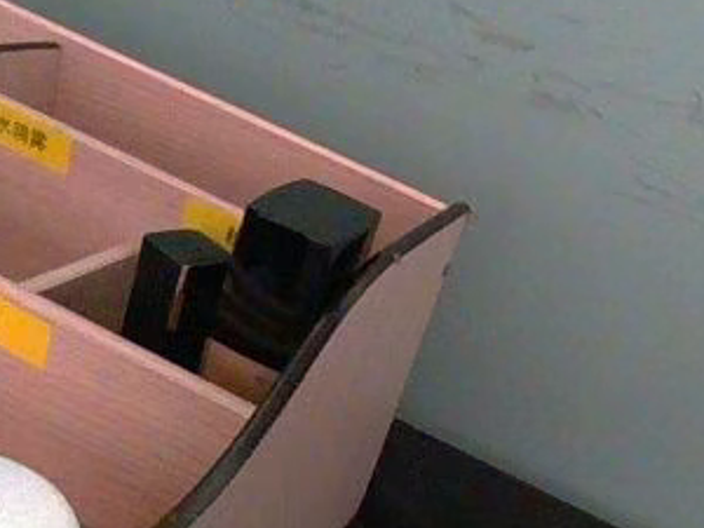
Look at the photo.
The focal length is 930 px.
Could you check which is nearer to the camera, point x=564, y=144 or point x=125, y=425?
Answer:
Point x=125, y=425.
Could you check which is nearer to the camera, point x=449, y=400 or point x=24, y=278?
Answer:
Point x=24, y=278.
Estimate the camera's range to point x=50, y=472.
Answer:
Approx. 26.5 centimeters.
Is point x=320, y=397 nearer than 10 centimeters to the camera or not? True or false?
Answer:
False.
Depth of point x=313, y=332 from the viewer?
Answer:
Approx. 24.6 centimeters.
